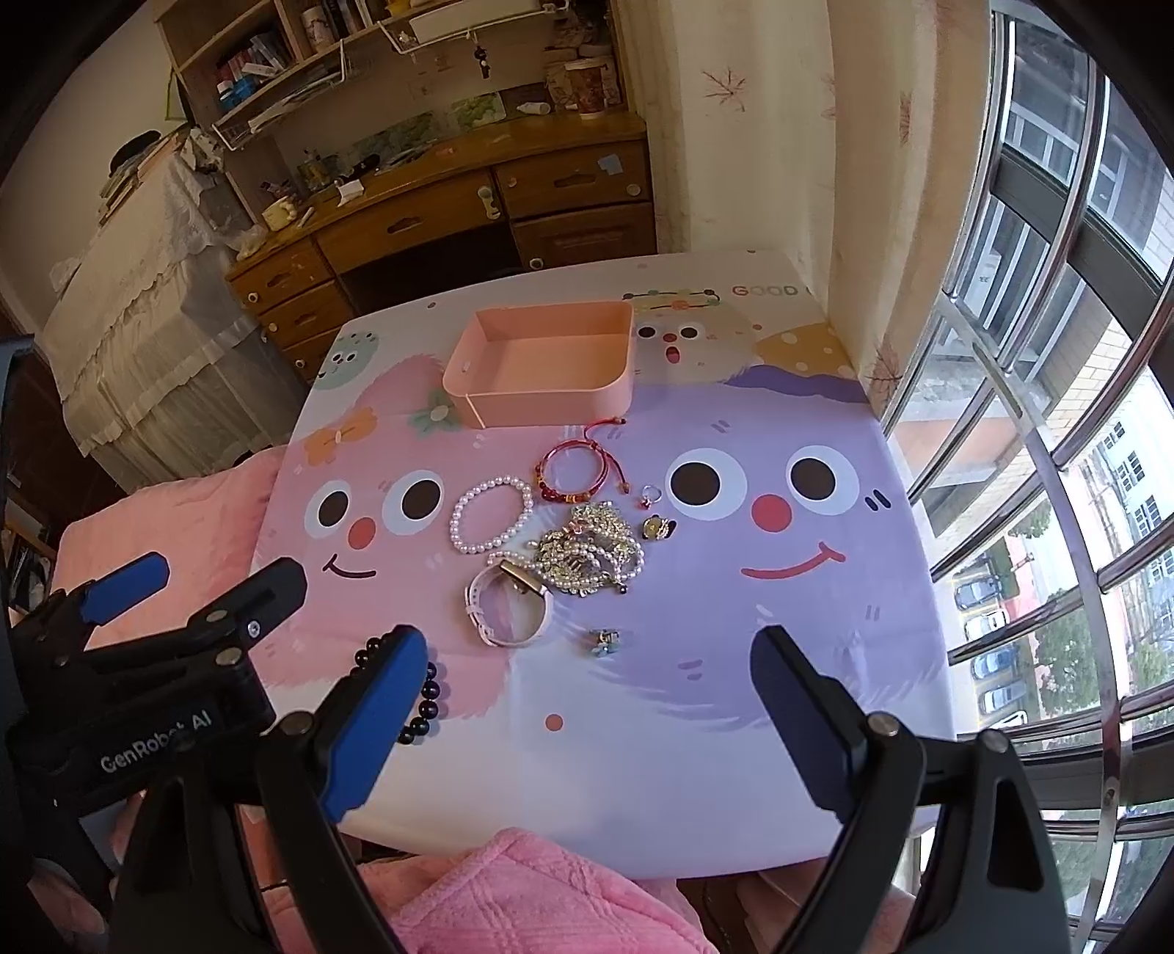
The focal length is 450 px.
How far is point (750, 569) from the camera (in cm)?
31.6
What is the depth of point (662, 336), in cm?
44.8
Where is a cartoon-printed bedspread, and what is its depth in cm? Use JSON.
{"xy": [646, 756], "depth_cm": 26.7}
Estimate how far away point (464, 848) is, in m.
0.248
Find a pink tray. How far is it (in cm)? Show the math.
Position in the image: (540, 362)
Edges: (445, 368), (632, 360)
Apparent size = √((632 - 445)² + (368 - 360)²) = 187 px
Physical size ≈ 18.7 cm
Distance from the camera = focal length × physical size / apparent size = 450 × 18.7 / 187 = 45.0 cm
